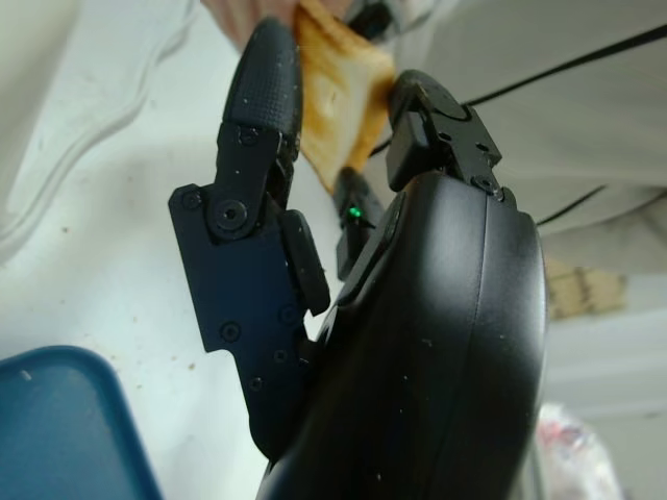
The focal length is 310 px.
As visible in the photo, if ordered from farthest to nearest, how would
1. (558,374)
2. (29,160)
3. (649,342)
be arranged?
(558,374) > (649,342) > (29,160)

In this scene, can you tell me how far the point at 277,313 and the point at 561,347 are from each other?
402.1 centimetres

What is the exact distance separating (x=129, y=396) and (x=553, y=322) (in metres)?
3.858

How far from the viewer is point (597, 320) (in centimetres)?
288.6

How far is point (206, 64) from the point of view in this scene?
36.3 cm

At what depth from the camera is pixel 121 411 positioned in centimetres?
18.6

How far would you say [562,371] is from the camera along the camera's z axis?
312.5 cm

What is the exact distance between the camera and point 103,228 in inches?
8.73

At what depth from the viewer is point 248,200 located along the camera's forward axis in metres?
0.077

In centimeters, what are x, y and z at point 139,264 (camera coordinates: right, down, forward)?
(-13.7, 1.5, 23.3)

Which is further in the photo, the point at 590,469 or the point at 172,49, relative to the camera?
the point at 590,469

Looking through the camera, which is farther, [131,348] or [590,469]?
[590,469]

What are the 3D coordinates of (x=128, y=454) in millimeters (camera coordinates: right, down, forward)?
(-114, 124, 182)

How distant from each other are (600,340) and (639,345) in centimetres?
27.9

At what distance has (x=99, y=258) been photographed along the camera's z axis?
0.214 m

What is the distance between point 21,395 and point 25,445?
2.5 cm

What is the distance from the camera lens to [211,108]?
0.344 metres

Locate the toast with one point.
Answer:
[330,96]
